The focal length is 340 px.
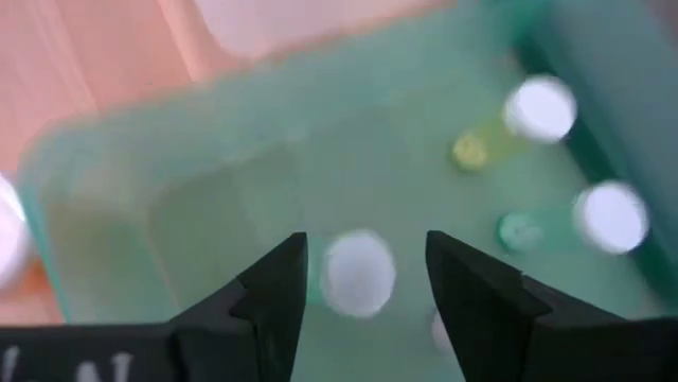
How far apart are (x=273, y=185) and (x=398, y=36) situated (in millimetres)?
124

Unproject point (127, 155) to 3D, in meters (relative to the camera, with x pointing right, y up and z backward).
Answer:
(-0.109, 0.019, -0.174)

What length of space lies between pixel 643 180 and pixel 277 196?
7.97 inches

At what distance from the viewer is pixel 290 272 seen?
7.9cm

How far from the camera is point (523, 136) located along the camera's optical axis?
0.143 metres

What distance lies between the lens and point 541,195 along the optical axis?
209mm

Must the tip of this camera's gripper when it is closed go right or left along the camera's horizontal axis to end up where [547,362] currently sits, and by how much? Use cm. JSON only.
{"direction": "right", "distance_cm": 2.3}

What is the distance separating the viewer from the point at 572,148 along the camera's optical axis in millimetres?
215

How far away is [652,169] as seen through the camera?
0.597 ft

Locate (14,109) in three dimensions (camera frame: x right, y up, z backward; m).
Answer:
(-0.163, 0.041, -0.169)

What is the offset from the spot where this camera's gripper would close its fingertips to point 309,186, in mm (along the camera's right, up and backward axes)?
(-27, 22, -77)

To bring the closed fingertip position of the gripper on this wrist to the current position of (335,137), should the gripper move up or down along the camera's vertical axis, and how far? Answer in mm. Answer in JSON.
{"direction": "up", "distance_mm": 49}

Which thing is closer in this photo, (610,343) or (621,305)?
(610,343)

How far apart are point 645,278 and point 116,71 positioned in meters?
0.329

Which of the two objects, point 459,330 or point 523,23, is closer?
point 459,330

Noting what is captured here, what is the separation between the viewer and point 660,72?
6.52 inches

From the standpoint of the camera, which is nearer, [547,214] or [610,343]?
[610,343]

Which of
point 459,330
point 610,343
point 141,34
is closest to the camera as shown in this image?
point 610,343

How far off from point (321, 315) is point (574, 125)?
18.9 centimetres

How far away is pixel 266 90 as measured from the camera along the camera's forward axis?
194 mm

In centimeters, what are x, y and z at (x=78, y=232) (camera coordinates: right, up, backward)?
(-12.5, -2.0, -16.2)

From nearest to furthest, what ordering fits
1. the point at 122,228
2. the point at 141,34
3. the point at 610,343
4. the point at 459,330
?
the point at 610,343, the point at 459,330, the point at 122,228, the point at 141,34

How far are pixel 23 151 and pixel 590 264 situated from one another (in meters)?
0.316

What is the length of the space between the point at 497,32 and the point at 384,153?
0.110 m

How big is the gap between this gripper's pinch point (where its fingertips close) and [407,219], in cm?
8.7

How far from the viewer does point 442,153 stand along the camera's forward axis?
20.4 centimetres

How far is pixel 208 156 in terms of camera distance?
181 millimetres
